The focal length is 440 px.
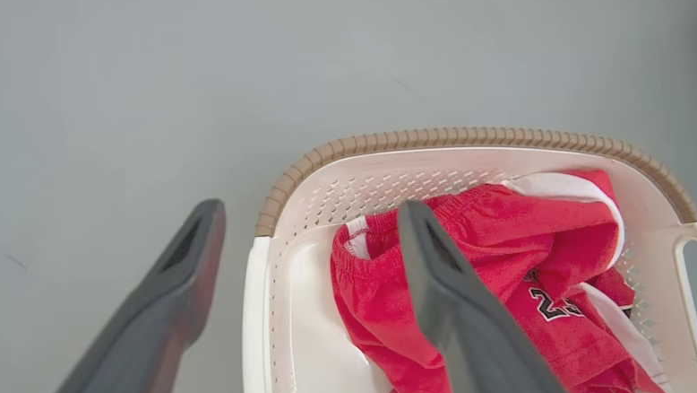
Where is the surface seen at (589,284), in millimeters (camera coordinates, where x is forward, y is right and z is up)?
(317, 163, -60)

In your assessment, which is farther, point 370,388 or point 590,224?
point 370,388

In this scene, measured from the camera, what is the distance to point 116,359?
0.213 ft

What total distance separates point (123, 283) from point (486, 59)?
40.2 cm

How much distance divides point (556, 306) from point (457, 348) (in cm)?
24.5

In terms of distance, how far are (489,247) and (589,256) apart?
0.188 ft

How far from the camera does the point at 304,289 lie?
33.1cm

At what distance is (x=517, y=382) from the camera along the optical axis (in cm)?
6.8

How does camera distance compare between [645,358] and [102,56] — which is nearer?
[645,358]

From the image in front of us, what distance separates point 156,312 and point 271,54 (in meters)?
0.360

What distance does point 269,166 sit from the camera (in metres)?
0.374

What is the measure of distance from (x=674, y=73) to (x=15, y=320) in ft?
2.303

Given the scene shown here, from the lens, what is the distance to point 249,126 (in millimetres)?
378

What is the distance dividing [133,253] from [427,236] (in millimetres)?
298

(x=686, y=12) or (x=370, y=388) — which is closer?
(x=370, y=388)

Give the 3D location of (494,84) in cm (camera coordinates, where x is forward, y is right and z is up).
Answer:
(45.8, 14.5, 11.3)

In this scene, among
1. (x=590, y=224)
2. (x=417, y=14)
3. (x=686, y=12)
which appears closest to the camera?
(x=590, y=224)

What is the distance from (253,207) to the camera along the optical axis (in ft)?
1.191

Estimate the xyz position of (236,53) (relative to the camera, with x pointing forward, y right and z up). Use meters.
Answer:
(0.390, -0.102, 0.131)

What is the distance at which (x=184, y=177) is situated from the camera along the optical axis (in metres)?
0.352

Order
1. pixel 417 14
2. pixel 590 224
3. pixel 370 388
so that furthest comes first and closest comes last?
pixel 417 14
pixel 370 388
pixel 590 224

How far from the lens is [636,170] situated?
0.292m

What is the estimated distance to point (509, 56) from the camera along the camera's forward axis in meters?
0.472
